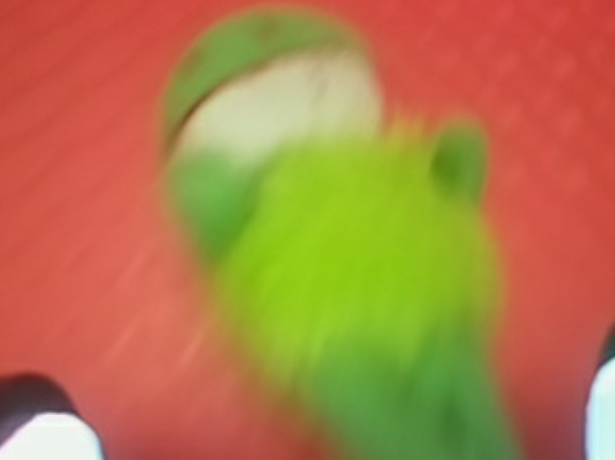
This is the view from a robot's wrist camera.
i need the depth for point x=56, y=145
Roughly is fine.
=> About 13 cm.
i need the depth for point x=103, y=385
Roughly is fine.
=> About 12 cm.
i need the depth for point x=507, y=143
Roughly is fine.
=> About 13 cm.
i need the depth for point x=42, y=235
Roughly is fine.
=> About 13 cm.
i need the depth for point x=28, y=233
Roughly is fine.
=> About 13 cm.
i need the depth for point x=576, y=277
Roughly is fine.
=> About 12 cm.
